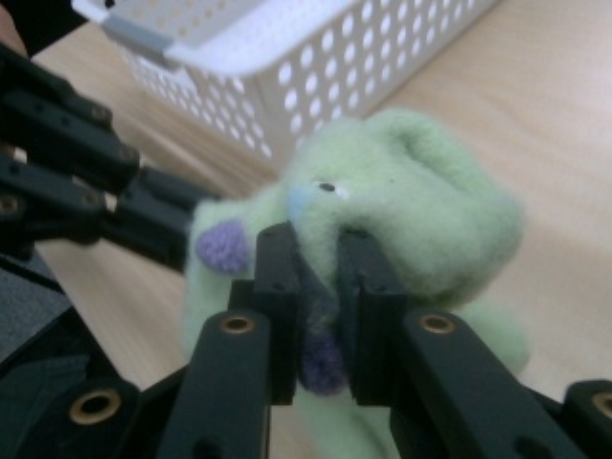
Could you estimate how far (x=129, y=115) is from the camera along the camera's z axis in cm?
32.4

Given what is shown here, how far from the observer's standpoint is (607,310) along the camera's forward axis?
0.542 ft

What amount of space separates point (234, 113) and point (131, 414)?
0.22m

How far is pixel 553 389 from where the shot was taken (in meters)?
0.15

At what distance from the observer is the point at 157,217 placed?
141mm

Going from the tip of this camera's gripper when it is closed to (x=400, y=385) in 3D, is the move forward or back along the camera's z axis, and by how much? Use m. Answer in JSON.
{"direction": "back", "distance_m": 0.042}

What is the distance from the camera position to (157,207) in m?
0.14

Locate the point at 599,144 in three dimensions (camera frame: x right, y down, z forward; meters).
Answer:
(0.139, -0.040, 0.208)

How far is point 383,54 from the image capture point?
24.0cm

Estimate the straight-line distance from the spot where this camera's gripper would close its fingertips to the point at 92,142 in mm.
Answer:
97

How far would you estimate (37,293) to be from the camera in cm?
108.5

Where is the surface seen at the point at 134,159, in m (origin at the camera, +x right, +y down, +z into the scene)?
(-0.066, -0.027, 0.156)

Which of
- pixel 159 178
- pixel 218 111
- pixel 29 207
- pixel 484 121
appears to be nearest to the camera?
pixel 29 207

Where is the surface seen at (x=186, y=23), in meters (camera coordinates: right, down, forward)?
(-0.103, -0.178, 0.350)

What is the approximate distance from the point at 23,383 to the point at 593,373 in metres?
0.35

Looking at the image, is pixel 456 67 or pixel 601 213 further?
pixel 456 67

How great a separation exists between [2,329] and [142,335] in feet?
3.70

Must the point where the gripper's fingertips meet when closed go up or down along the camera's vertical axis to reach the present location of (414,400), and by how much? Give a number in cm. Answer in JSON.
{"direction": "down", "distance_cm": 2.0}

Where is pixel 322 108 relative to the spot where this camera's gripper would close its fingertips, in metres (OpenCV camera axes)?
(0.009, -0.072, 0.112)

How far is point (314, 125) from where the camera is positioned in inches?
8.92

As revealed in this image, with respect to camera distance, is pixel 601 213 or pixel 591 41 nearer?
pixel 601 213

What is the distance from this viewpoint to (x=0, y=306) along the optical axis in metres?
1.09

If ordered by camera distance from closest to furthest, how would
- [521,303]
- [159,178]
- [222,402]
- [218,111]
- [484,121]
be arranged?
[222,402], [159,178], [521,303], [484,121], [218,111]

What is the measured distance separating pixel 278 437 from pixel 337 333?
0.335 ft

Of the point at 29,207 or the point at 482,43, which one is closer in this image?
the point at 29,207

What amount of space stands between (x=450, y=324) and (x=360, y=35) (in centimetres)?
18.8

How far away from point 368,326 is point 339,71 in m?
0.18
